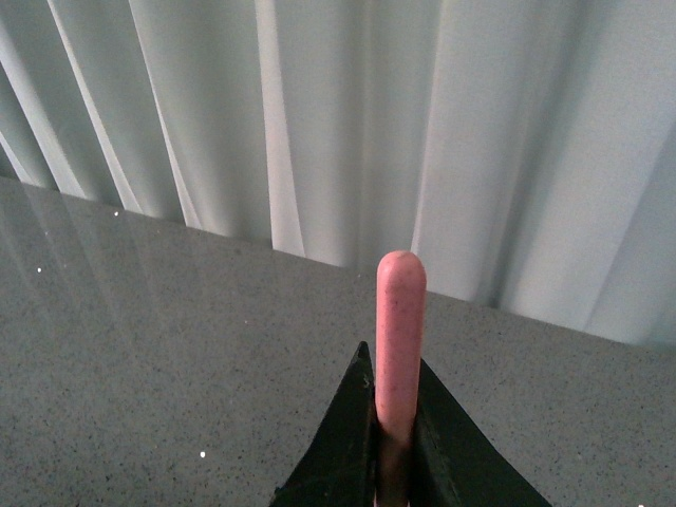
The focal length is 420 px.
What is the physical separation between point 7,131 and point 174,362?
1.806 ft

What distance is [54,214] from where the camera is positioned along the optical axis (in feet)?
2.185

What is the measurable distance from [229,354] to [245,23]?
1.109 ft

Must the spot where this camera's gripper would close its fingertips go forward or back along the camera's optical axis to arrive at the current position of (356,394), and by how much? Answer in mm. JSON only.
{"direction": "back", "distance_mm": 22}

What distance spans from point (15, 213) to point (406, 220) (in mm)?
628

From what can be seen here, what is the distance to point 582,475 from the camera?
32.2 cm

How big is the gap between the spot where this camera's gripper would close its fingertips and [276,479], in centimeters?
27.4

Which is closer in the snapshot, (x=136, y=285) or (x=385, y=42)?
(x=385, y=42)

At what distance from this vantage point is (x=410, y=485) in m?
0.074

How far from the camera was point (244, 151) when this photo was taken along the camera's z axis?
0.538 metres

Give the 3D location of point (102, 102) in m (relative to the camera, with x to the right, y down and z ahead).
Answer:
(-0.307, -0.204, 0.544)

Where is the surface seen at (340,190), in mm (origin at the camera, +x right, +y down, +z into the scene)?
(2, -81, 500)

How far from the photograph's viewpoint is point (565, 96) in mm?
364

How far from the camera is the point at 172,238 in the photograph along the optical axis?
60.6cm

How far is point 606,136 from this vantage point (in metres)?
0.340

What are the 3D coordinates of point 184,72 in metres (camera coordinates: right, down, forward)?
(-0.175, -0.211, 0.473)

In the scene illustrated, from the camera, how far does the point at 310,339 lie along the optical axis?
44.3 cm

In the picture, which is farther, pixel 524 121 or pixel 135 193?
pixel 135 193

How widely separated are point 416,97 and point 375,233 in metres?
0.198

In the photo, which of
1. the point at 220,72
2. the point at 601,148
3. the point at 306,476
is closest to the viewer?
the point at 306,476

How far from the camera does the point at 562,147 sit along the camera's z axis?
37.5 cm

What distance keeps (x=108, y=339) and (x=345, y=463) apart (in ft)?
1.518

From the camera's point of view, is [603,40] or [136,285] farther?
[136,285]

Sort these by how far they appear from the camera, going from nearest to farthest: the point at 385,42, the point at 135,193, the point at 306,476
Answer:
the point at 306,476 → the point at 385,42 → the point at 135,193

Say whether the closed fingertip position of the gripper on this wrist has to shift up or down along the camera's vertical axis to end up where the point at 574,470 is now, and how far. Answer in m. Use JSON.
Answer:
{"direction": "down", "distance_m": 0.143}

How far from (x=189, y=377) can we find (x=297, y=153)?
260mm

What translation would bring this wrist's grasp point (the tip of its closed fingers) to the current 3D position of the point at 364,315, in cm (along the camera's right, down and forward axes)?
(2.1, 4.1, 37.1)
